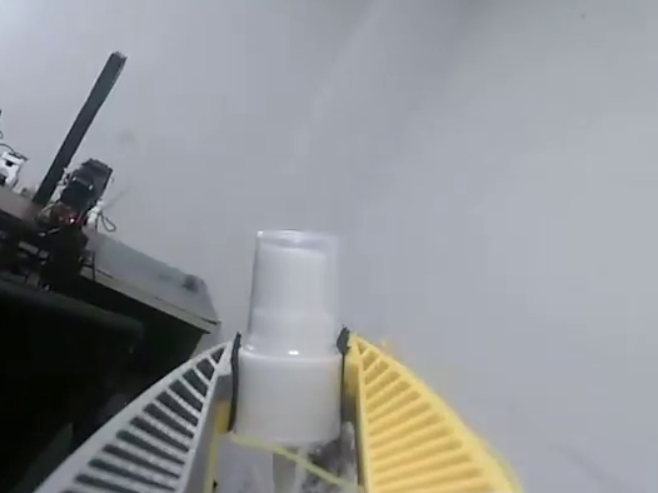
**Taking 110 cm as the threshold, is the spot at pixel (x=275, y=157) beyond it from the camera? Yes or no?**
yes

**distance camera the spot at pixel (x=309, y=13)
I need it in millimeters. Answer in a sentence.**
The range from the camera to the spot at pixel (x=309, y=13) is 2205 mm.

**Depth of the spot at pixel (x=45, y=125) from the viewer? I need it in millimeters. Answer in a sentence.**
Measured from the camera, the spot at pixel (x=45, y=125) is 2011 mm away.

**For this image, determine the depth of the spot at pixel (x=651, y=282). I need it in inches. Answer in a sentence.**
Measured from the camera, the spot at pixel (x=651, y=282) is 33.8 in away.

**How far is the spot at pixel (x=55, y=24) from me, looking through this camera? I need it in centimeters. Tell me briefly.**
The depth of the spot at pixel (x=55, y=24) is 199.6 cm.

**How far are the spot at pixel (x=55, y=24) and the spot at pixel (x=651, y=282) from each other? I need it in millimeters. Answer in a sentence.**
In the real scene, the spot at pixel (x=55, y=24) and the spot at pixel (x=651, y=282) are separated by 2019 mm, point to point.

